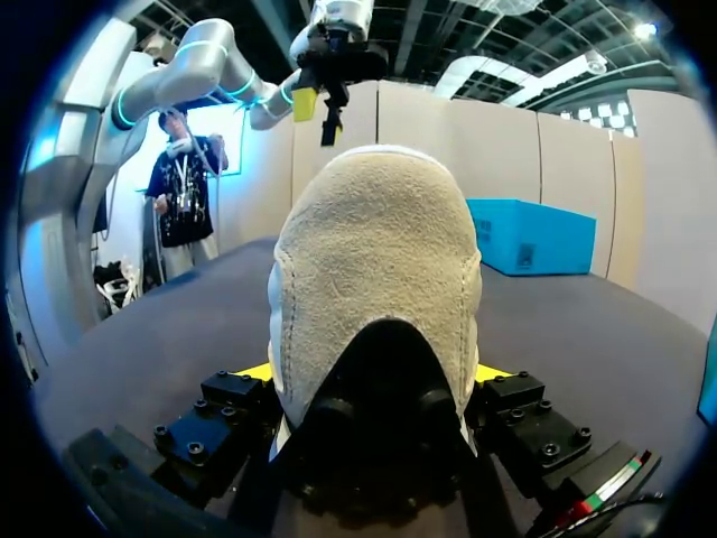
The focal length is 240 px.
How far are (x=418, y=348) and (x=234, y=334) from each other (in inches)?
7.66

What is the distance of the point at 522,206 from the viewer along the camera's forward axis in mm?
348

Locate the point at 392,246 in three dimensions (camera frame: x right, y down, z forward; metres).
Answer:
(0.006, -0.009, 0.071)

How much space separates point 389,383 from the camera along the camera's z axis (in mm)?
61

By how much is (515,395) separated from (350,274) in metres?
0.070

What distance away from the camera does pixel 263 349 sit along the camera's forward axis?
173mm

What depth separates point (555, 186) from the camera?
1.487 m

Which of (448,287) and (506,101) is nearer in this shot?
(448,287)

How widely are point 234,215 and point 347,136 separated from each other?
1130mm

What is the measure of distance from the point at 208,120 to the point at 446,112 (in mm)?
1961

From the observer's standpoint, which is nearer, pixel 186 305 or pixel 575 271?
pixel 186 305

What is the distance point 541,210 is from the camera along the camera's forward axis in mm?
352

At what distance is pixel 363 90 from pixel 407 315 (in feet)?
6.314

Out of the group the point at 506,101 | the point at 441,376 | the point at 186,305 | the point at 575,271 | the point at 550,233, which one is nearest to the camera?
the point at 441,376

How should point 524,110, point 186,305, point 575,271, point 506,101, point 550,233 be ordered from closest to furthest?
1. point 186,305
2. point 550,233
3. point 575,271
4. point 524,110
5. point 506,101

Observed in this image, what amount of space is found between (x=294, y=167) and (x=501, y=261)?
1.893 meters

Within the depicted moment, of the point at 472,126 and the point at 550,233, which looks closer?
the point at 550,233

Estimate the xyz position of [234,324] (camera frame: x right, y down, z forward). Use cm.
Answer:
(-14.2, 5.0, 20.6)

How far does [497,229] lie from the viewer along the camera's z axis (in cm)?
41.2

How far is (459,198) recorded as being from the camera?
0.081 metres

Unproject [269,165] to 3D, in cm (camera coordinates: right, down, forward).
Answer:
(-88.9, -93.7, 170.5)

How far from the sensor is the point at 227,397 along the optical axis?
0.063 m

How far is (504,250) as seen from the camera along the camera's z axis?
1.290ft
